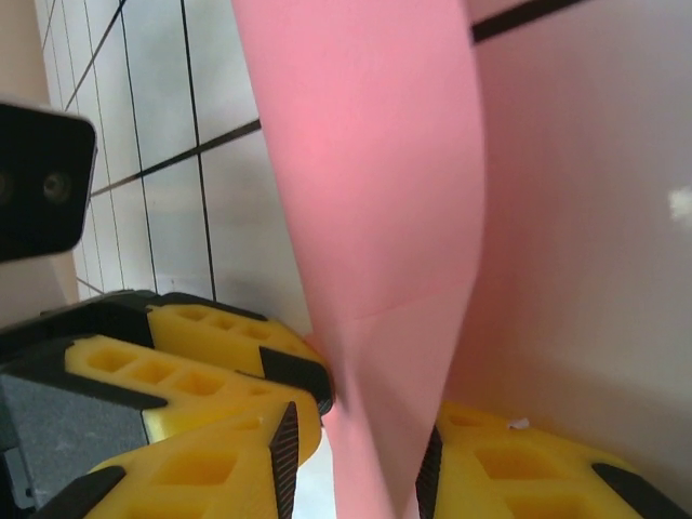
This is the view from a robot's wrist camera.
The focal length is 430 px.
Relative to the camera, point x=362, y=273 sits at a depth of eleven centimetres.
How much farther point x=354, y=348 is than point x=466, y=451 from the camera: five centimetres.
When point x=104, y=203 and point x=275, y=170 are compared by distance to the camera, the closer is point x=275, y=170.
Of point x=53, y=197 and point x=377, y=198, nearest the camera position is point x=377, y=198.
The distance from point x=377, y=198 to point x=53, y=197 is nine centimetres.
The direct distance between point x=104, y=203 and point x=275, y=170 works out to thirty centimetres.
